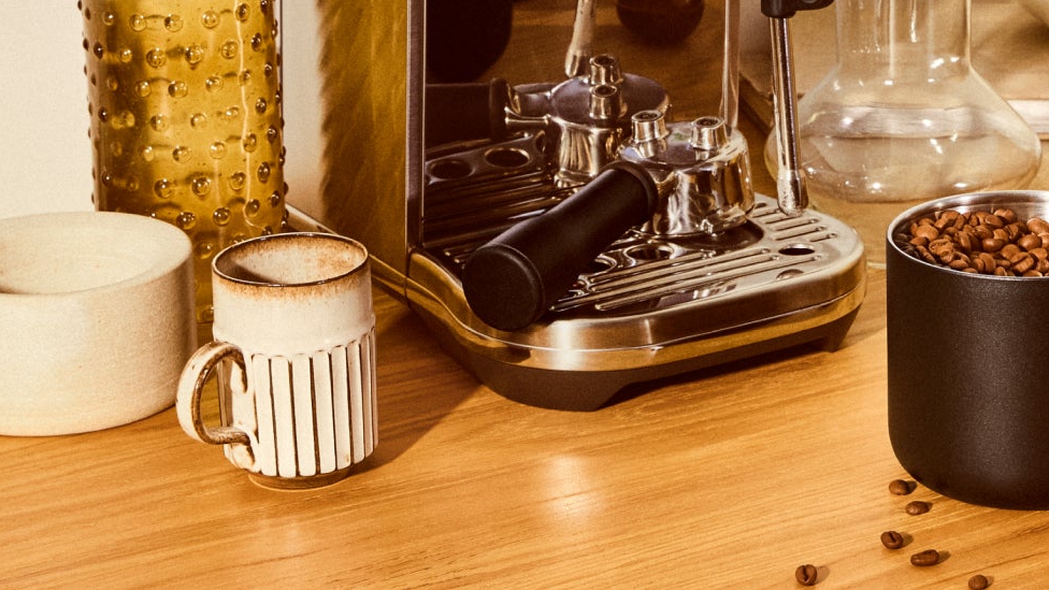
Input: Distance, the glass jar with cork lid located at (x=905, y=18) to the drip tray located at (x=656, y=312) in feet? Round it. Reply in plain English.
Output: I'd say 1ft.
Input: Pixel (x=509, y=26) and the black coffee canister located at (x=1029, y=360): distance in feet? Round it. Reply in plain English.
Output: I get 1ft.
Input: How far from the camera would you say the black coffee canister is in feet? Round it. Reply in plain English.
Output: Close to 4ft.
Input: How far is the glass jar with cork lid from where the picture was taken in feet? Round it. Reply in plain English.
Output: Roughly 5ft from the viewpoint.
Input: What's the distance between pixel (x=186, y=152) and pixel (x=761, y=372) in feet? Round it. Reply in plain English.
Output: I'd say 1ft.
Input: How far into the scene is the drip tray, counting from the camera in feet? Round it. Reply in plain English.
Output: About 4ft.
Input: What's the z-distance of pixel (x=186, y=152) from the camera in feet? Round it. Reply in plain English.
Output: Around 5ft.
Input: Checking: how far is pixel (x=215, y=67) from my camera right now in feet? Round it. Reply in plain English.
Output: Roughly 5ft.
